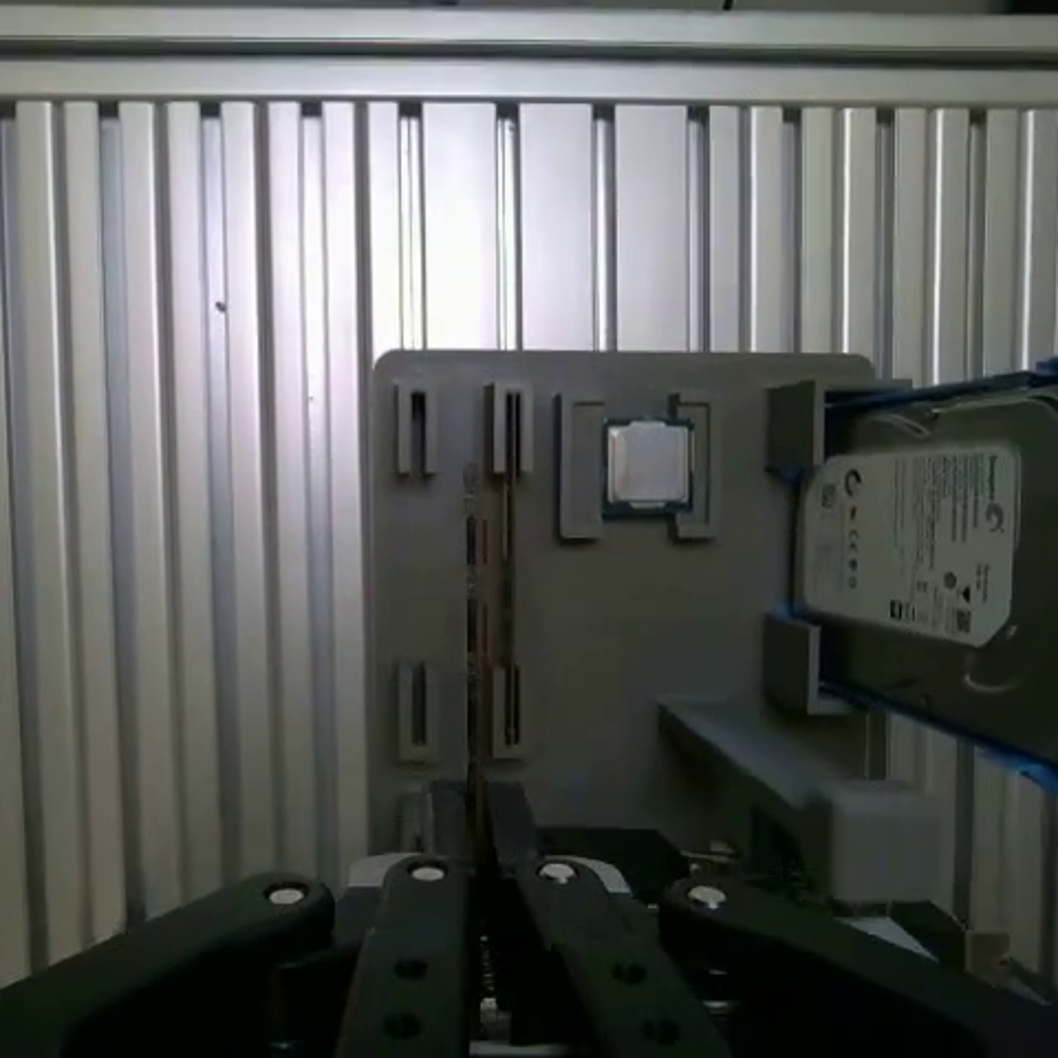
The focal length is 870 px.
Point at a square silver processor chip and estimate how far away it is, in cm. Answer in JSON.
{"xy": [646, 452], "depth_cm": 33.7}
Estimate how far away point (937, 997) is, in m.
0.082
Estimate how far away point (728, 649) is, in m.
0.355
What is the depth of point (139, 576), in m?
0.347
